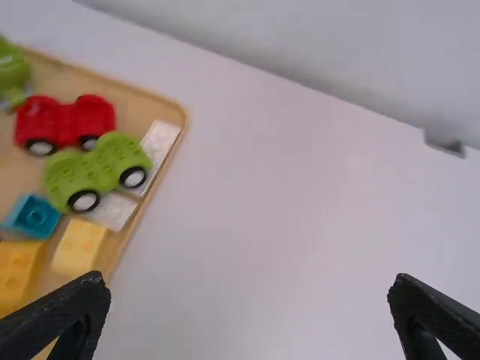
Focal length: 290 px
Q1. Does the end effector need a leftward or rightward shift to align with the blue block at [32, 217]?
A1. left

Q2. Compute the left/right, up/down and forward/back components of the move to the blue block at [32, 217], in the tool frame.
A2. 19.0 centimeters left, 6.8 centimeters down, 14.6 centimeters forward

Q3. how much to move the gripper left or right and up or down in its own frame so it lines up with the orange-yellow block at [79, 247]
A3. 14.5 centimeters left, 8.8 centimeters down

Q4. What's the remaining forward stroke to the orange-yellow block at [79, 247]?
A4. 13.1 centimeters

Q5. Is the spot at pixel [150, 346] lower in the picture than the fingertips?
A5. yes

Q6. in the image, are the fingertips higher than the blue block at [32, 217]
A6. no

